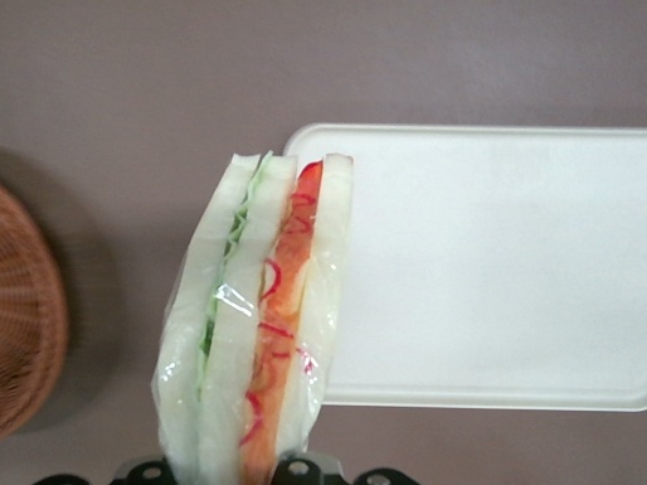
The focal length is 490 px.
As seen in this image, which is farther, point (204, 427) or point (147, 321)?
point (147, 321)

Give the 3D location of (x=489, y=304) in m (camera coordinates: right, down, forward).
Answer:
(0.156, 0.059, 0.467)

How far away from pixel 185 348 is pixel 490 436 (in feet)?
1.49

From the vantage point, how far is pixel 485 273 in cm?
46.1

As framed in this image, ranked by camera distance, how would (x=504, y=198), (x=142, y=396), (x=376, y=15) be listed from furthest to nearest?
(x=142, y=396)
(x=504, y=198)
(x=376, y=15)

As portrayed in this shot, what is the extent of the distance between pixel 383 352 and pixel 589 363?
201mm

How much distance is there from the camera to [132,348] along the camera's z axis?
18.60 inches

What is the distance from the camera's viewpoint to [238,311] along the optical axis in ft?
0.45

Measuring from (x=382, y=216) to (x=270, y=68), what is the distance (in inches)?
6.37

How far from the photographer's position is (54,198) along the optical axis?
1.454 feet

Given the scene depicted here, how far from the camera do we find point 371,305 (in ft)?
1.53

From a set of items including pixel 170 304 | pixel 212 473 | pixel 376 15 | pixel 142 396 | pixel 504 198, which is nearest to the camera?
pixel 212 473

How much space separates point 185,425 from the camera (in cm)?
12.2

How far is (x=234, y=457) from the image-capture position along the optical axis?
11.7 centimetres

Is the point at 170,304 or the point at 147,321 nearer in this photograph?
the point at 170,304

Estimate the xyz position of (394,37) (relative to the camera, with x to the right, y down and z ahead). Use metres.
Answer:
(0.059, -0.172, 0.424)

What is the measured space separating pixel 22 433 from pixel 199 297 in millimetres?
485

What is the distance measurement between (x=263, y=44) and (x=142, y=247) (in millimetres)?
213

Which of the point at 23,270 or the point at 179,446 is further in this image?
the point at 23,270

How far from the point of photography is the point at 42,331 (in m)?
0.45

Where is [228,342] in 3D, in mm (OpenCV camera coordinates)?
(-26, 27, 131)

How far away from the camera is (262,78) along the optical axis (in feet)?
1.41

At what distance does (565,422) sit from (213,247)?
47.4 cm
